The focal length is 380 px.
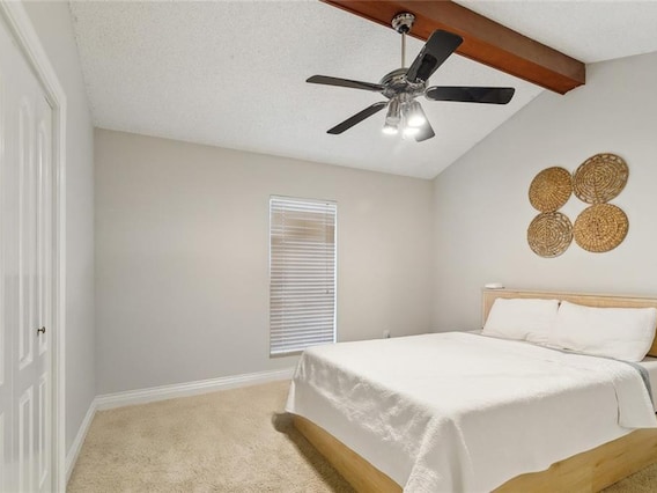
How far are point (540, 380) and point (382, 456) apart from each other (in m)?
0.94

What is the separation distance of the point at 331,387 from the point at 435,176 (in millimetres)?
3421

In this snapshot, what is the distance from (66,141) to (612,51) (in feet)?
12.9

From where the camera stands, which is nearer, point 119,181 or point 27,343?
point 27,343

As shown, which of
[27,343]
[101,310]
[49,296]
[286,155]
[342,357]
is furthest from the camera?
[286,155]

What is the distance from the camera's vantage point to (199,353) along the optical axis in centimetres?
362

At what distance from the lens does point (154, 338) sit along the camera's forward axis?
344 cm

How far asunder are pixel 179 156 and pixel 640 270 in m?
4.02

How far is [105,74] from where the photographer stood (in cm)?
276

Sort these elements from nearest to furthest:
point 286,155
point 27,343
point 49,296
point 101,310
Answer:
point 27,343 → point 49,296 → point 101,310 → point 286,155

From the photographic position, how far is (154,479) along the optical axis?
221cm

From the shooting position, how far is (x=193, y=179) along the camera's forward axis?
364 centimetres

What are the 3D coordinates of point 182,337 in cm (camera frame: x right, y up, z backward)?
(-136, -85, -355)

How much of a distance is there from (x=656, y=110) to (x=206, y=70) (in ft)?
11.2

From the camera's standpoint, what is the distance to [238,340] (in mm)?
3805

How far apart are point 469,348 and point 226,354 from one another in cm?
228

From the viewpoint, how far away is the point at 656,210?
9.22 feet

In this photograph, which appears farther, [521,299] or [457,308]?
[457,308]

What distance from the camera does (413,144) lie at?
13.6 feet

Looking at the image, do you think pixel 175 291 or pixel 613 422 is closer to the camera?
pixel 613 422

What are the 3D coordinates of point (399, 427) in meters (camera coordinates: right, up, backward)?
(0.34, -0.86, -1.78)

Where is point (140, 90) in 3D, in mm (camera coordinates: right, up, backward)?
(-1443, 1196, -2934)

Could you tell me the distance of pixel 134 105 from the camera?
3.08m
